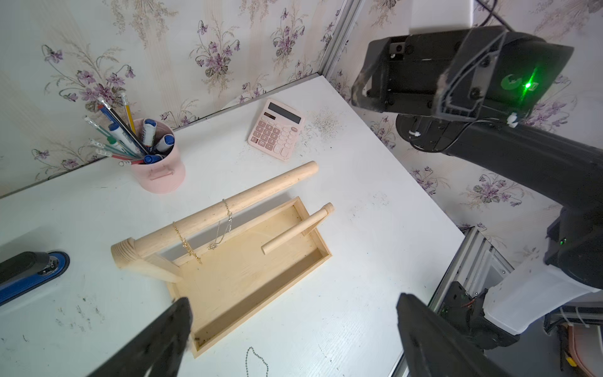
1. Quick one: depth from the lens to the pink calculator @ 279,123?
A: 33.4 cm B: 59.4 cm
B: 59.4 cm
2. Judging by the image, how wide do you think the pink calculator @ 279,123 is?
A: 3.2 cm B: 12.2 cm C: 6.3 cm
B: 12.2 cm
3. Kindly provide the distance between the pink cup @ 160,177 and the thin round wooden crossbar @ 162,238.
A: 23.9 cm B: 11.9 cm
A: 23.9 cm
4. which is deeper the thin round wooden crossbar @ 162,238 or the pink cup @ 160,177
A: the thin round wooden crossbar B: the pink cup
B: the pink cup
